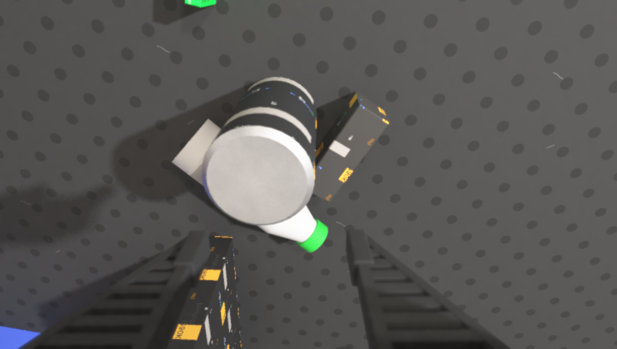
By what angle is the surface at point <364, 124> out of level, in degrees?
0°
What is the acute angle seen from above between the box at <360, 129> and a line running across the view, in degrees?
59°
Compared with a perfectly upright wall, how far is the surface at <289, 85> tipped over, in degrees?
0°
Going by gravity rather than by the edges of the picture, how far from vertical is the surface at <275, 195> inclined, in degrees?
90°
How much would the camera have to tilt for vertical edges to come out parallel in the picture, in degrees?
62°
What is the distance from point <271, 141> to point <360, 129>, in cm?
11 cm
